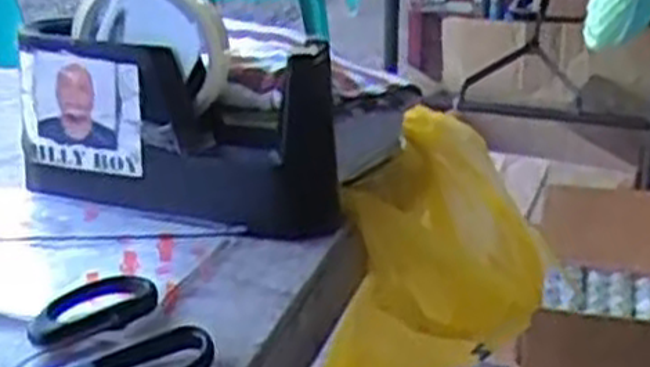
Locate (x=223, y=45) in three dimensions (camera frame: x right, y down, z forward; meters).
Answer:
(-0.057, -0.077, 0.564)

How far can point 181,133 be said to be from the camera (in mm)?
561

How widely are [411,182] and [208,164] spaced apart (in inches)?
7.18

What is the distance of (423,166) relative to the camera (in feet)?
2.304

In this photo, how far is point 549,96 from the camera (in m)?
2.426

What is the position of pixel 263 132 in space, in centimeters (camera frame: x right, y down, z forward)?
(-3.6, -3.0, 59.2)

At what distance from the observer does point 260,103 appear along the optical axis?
585 millimetres

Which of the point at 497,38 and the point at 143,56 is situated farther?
the point at 497,38

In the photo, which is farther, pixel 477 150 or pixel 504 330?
pixel 477 150

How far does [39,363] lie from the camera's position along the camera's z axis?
1.389 feet

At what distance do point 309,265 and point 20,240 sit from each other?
6.09 inches

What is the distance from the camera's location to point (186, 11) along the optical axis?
0.563 meters

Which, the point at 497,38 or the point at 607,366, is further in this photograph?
the point at 497,38

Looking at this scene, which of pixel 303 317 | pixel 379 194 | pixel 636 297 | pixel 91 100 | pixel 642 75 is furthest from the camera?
pixel 642 75

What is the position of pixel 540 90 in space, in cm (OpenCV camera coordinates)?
(51.4, -22.1, 237.8)

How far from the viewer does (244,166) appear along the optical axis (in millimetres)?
555

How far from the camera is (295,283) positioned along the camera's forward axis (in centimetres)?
51.3

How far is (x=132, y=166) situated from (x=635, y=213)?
49.25 inches

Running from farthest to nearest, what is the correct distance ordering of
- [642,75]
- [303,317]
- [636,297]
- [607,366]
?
[642,75], [636,297], [607,366], [303,317]

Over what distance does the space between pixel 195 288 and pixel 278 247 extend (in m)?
0.062

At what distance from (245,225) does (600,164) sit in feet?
4.959

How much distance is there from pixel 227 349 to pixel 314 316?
8.1 centimetres

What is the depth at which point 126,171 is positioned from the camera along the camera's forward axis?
22.45 inches
